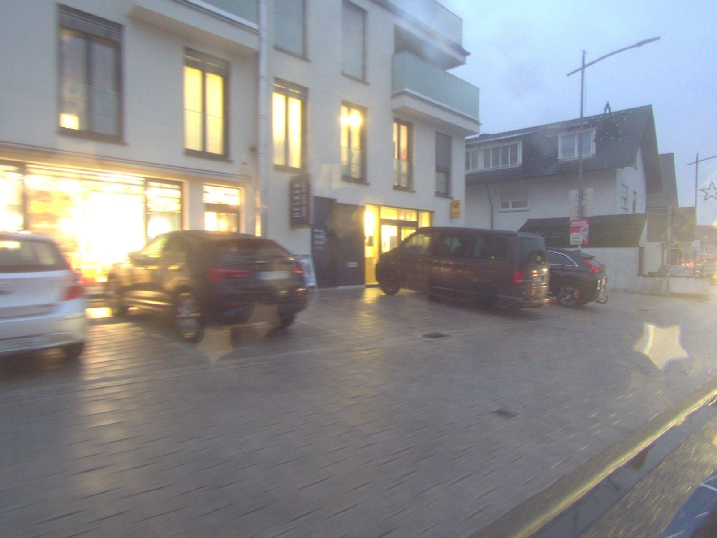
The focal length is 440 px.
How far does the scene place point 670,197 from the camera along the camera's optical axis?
38.1 metres

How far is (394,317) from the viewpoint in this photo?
29.4 ft

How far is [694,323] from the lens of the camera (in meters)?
11.2

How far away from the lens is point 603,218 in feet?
79.6

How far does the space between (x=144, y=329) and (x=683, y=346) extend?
9.04 m

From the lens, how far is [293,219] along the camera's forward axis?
1241 centimetres

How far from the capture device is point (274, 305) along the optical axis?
6.27 metres

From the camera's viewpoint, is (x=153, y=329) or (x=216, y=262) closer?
(x=216, y=262)

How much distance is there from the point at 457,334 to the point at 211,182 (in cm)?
704

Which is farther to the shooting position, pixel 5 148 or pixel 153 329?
pixel 5 148

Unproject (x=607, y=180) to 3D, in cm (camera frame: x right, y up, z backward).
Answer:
(1385, 475, -2473)

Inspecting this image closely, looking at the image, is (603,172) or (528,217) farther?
(528,217)

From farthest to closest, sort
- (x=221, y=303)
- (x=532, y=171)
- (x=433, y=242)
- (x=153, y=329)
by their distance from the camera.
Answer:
(x=532, y=171), (x=433, y=242), (x=153, y=329), (x=221, y=303)

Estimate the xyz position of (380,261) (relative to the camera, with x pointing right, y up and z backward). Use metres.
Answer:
(0.63, 0.22, -12.95)

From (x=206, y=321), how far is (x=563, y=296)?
423 inches

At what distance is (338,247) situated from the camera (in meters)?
13.9

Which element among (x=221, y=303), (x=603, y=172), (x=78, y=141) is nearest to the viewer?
(x=221, y=303)

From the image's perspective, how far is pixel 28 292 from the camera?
175 inches

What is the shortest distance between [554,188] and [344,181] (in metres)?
17.6

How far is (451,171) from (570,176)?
455 inches

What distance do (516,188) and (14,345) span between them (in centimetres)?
2796

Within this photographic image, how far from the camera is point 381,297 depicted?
11440 mm

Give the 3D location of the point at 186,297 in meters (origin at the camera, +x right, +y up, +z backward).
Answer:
(-2.45, -0.40, -6.33)
